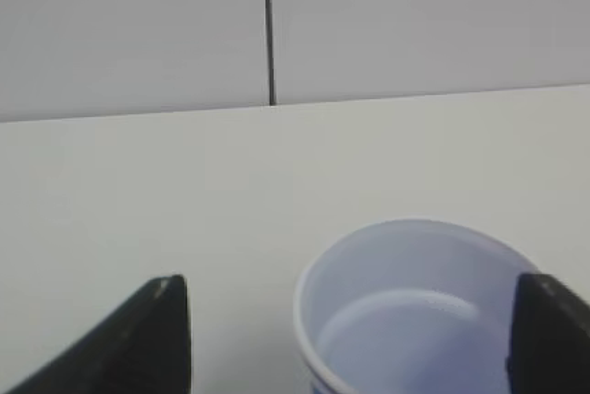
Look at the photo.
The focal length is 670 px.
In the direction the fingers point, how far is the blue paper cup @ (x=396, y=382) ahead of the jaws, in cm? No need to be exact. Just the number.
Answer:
7
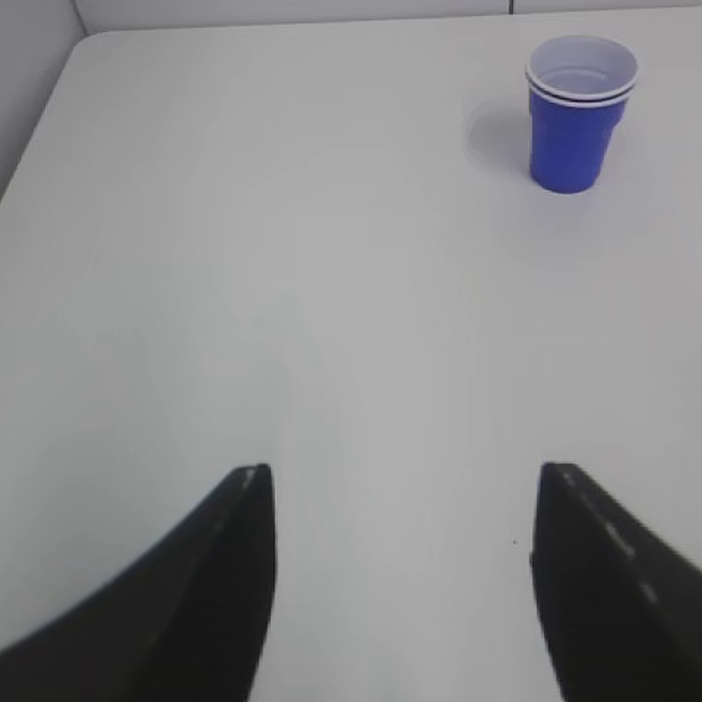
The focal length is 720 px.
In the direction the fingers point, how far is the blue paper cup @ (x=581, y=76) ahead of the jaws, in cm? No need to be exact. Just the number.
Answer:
43
